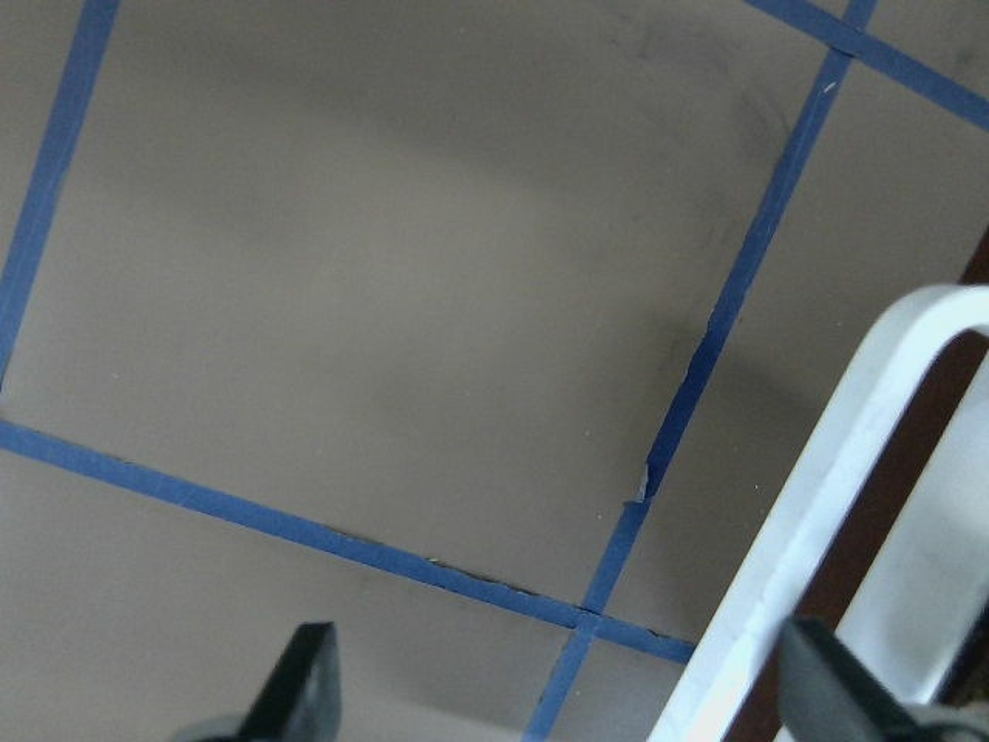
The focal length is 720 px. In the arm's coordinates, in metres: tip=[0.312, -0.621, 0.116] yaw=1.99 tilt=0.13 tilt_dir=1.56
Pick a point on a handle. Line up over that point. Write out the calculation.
Handle: pixel (842, 510)
Where the gripper would land: (494, 476)
Gap right in the image ~ 0.052 m
Gap up in the image ~ 0.034 m (measured parallel to the ground, though from here the point appears below the landing spot)
Image right, in the arm's axes = (cos(yaw), sin(yaw)) = (cos(1.99), sin(1.99)) = (-0.407, 0.913)
Image up, in the arm's axes = (-sin(yaw), cos(yaw)) = (-0.913, -0.407)
Move = gap right * image right + gap up * image up = 0.052 * (-0.407, 0.913) + 0.034 * (-0.913, -0.407) = (-0.052, 0.034) m
New position = tip + move = (0.312, -0.621) + (-0.052, 0.034) = (0.260, -0.587) m
Distance to move = sqrt((-0.052)**2 + 0.034**2) = 0.062 m
Lined up before the move (within 0.02 m)? 0.062 >= 0.02, so no
